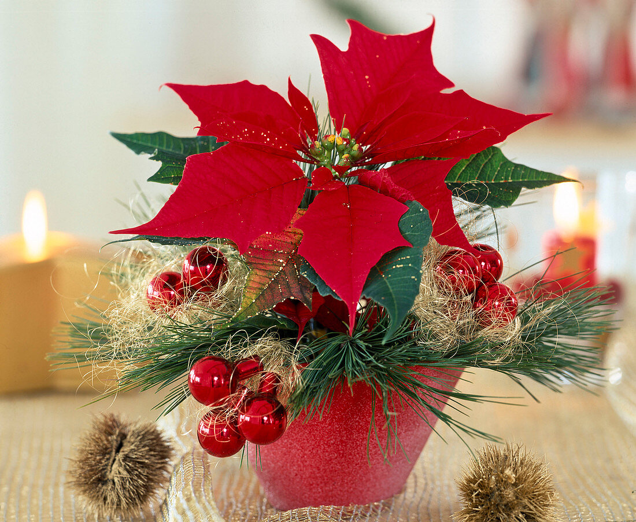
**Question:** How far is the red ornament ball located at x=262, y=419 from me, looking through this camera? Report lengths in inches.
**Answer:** Roughly 16.5 in.

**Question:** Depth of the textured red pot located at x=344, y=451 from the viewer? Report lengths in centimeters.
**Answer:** Roughly 46.0 cm.

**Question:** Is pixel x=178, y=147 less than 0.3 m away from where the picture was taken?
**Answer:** Nope.

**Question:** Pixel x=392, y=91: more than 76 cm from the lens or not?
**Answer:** Nope.

